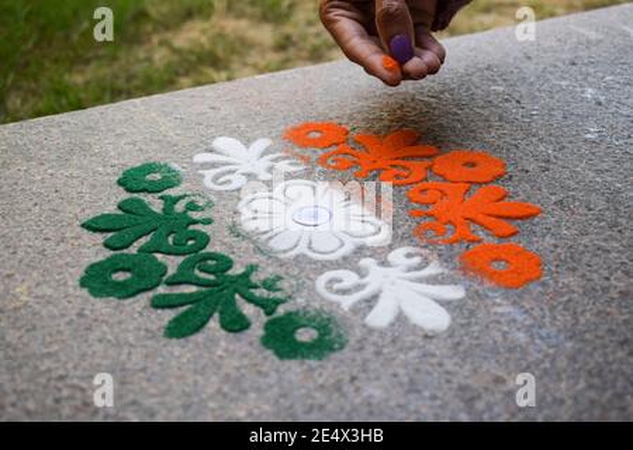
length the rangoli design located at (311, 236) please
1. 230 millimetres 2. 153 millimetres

1.

